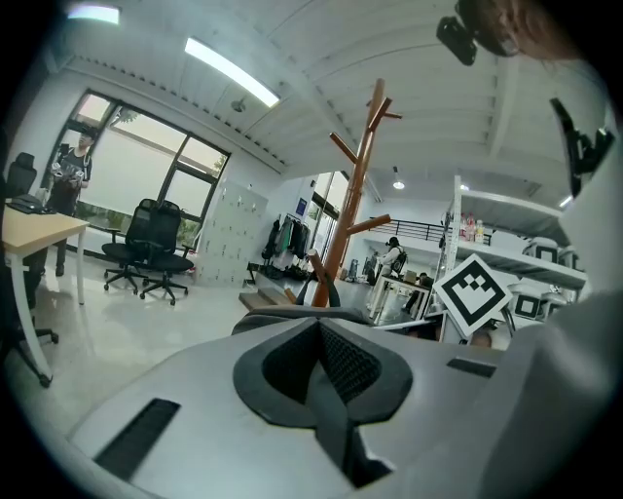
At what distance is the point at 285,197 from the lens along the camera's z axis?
365.3cm

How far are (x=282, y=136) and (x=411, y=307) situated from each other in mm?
4730

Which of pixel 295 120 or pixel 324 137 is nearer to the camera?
pixel 295 120

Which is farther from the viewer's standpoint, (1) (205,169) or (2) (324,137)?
(1) (205,169)

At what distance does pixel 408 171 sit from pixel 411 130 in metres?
3.691

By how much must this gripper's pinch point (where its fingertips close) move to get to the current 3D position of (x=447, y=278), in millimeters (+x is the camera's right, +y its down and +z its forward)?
(145, -18, 22)

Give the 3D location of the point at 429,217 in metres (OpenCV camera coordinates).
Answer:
(4.882, -1.264, 5.185)

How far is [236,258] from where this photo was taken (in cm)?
258.1

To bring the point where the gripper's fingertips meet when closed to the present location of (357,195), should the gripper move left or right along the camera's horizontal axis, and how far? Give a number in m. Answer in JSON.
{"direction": "right", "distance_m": 0.087}

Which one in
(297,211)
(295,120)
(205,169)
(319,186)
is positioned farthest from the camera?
(319,186)

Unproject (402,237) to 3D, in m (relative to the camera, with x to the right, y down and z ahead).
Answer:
(3.922, -0.464, 5.913)

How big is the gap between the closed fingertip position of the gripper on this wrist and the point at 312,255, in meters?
0.131

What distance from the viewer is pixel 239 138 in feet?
7.915

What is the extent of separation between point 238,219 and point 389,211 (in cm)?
625.1

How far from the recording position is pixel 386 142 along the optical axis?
179.7 centimetres

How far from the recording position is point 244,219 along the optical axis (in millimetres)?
2556

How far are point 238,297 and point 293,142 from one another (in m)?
3.009

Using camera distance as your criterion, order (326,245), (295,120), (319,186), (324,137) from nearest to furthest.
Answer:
(295,120), (324,137), (319,186), (326,245)

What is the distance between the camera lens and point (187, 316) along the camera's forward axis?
129.3 cm

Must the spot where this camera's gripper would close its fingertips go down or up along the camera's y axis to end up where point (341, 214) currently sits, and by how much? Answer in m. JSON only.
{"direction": "up", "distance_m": 0.123}

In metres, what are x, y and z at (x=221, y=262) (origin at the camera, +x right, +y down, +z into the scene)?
(-1.668, 0.269, 2.391)

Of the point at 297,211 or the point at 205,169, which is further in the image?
the point at 297,211

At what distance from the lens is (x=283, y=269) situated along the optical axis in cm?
355.5

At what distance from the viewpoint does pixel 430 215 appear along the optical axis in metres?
5.159

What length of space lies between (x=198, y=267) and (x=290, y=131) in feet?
9.327

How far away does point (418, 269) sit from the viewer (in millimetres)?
5442

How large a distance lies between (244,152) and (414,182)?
5.712 m
